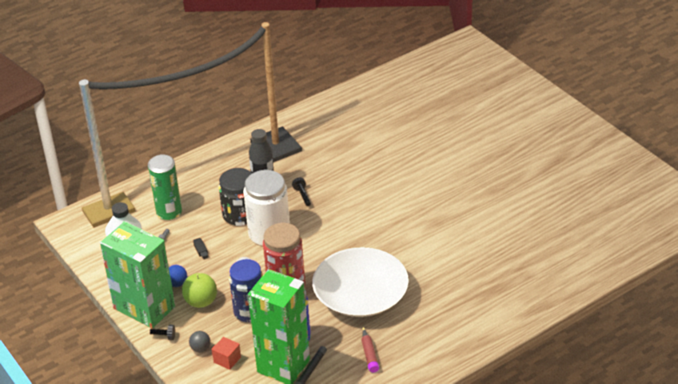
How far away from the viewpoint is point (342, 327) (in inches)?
101.86

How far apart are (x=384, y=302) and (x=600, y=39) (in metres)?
2.013

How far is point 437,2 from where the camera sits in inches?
179.44

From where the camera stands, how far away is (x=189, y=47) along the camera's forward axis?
4.429 m

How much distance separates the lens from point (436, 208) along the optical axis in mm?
2825

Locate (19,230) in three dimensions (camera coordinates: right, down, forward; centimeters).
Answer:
(-86.4, 10.3, 381.0)

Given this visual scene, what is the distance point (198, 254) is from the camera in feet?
9.002

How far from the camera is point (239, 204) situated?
2.764 m

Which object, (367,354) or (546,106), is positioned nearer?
(367,354)

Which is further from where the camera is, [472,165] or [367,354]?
[472,165]

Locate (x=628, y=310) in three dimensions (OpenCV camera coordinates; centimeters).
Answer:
(71.7, 29.5, 349.4)

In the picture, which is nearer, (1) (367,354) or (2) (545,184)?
(1) (367,354)

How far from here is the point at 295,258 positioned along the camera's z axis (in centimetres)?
257.7

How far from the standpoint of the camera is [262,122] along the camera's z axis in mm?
3058

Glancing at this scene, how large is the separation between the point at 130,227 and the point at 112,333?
3.299 feet

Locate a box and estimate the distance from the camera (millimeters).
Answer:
(137,274), 2520 millimeters

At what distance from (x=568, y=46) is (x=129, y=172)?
141.2cm

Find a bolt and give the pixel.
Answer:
[165, 332]

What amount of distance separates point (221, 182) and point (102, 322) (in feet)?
3.024
